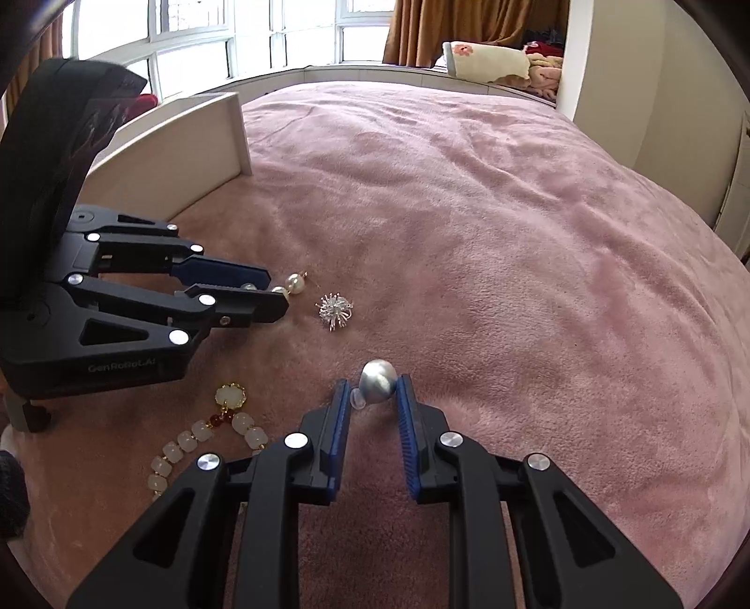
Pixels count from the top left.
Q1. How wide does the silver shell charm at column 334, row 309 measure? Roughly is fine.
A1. about 2 centimeters

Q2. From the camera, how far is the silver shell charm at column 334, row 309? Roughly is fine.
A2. about 16 centimeters

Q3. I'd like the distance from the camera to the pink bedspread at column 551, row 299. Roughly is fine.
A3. about 15 centimeters

